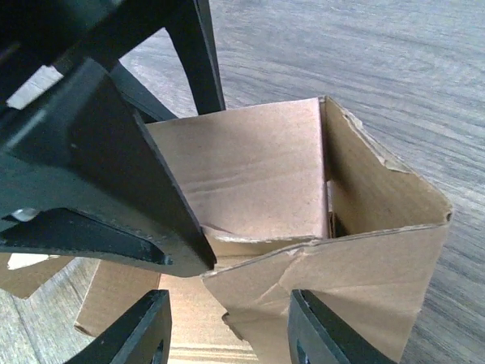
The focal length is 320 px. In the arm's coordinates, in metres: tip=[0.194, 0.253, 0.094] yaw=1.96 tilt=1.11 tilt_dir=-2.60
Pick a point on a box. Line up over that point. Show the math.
Box: at (331, 269)
Where the gripper would land: (229, 309)
Offset right in the image ≈ 0.031 m
Offset up in the image ≈ 0.005 m
Image right, in the arm's axes = (cos(yaw), sin(yaw)) = (cos(1.96), sin(1.96)) = (-0.379, 0.925)
Image up, in the arm's axes = (-sin(yaw), cos(yaw)) = (-0.925, -0.379)
Move = offset right × image right + offset up × image up = 0.031 × (-0.379, 0.925) + 0.005 × (-0.925, -0.379) = (-0.016, 0.027) m
Target = tip + move = (0.194, 0.253) + (-0.016, 0.027) = (0.178, 0.280) m
Length of the move = √((-0.016)² + 0.027²) = 0.031 m
Lined up before the move (within 0.02 m)? 0.031 ≥ 0.02, so no
